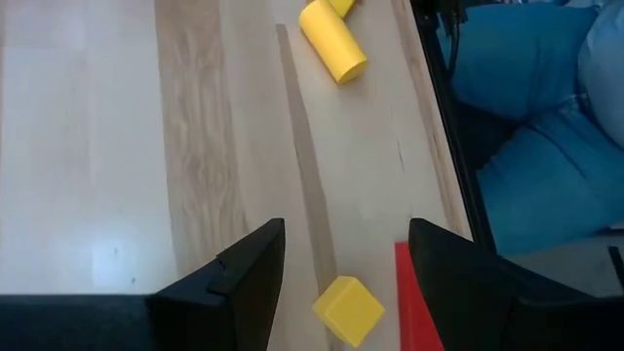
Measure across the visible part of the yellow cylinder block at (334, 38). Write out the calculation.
Physical span ≈ 2.9 cm
Edges: (316, 51), (348, 29)
Span in the image = √((348 − 316)² + (51 − 29)²) = 39 px
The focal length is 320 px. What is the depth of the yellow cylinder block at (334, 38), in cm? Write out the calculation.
Distance from the camera = focal length × physical span / span in the image = 320 × 2.9 / 39 = 23.8 cm
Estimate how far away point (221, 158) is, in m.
0.218
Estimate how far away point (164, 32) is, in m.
0.226
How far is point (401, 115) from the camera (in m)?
0.273
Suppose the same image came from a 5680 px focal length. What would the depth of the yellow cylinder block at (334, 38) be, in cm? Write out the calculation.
Distance from the camera = focal length × physical span / span in the image = 5680 × 2.9 / 39 = 422.4 cm
